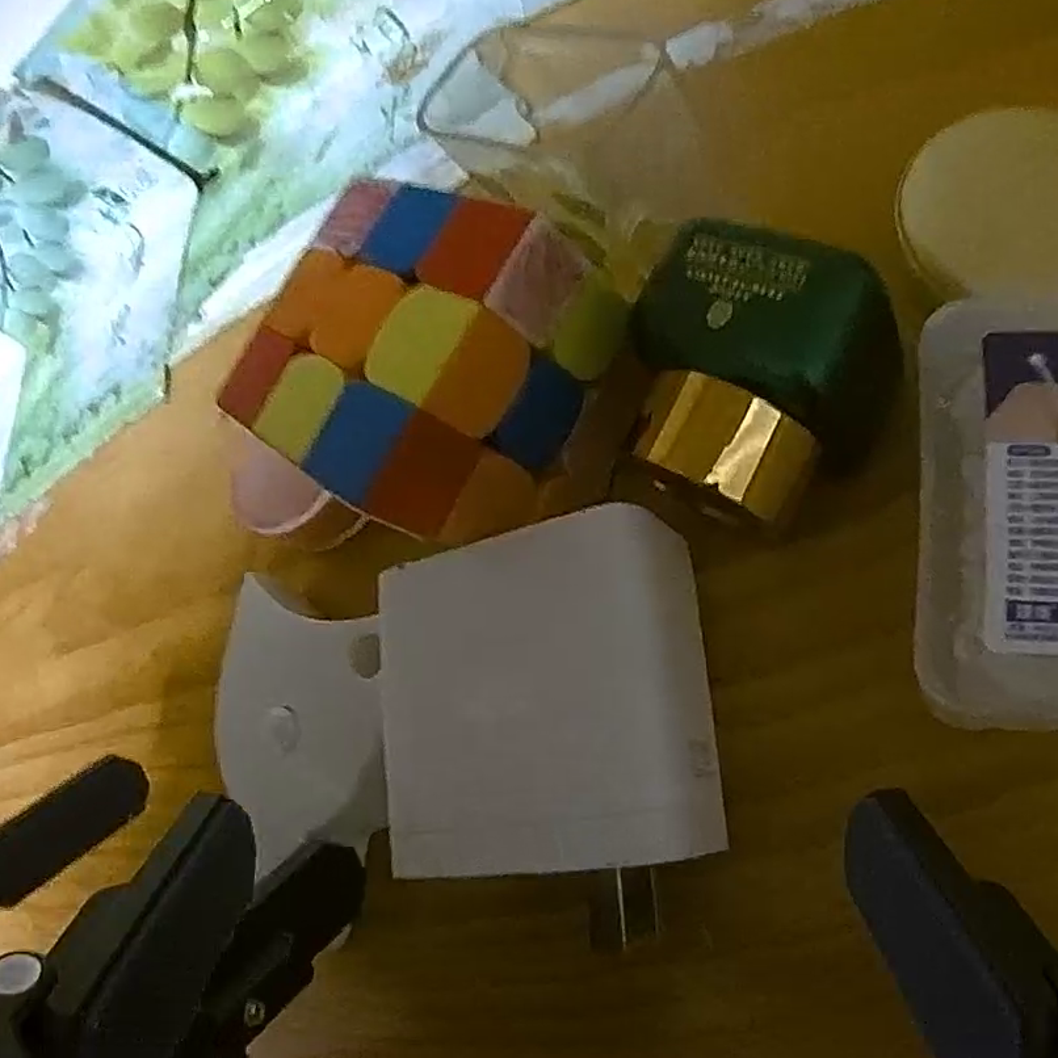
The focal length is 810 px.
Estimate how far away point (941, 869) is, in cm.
8.6
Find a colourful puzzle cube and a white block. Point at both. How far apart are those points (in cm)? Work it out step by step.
Colourful puzzle cube: pixel (424, 362), depth ≈ 11.9 cm
White block: pixel (549, 706), depth ≈ 12.3 cm
Offset across the image ≈ 5.5 cm
Depth offset = 12.3 - 11.9 = 0.4 cm
Distance = √(offset across the image² + depth offset²) = √(5.5² + 0.4²) = 5.5 cm
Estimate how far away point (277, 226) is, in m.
0.249
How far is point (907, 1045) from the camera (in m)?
0.108
